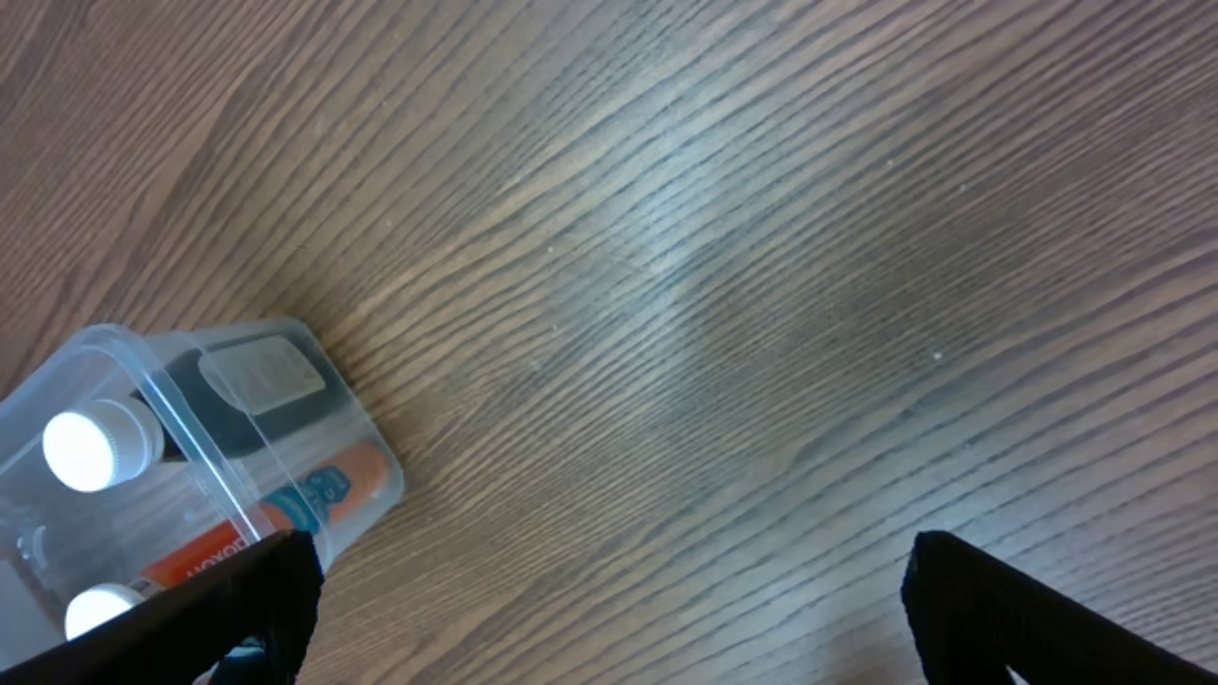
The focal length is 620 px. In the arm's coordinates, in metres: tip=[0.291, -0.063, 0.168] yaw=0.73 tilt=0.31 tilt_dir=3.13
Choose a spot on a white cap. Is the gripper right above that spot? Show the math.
White cap: at (103, 438)
Spot straight below the gripper: (701, 333)
Gap right in the image ≈ -0.193 m
Gap up in the image ≈ -0.025 m
Image right, in the arm's axes = (cos(yaw), sin(yaw)) = (cos(0.73), sin(0.73)) = (0.745, 0.667)
Image up, in the arm's axes = (-sin(yaw), cos(yaw)) = (-0.667, 0.745)
Move = gap right × image right + gap up × image up = -0.193 × (0.745, 0.667) + (-0.025) × (-0.667, 0.745) = (-0.127, -0.147) m
Target = tip + move = (0.291, -0.063) + (-0.127, -0.147) = (0.164, -0.210) m
Length of the move = √((-0.127)² + (-0.147)²) = 0.194 m
Lined up (within 0.02 m)? 0.194 ≥ 0.02, so no
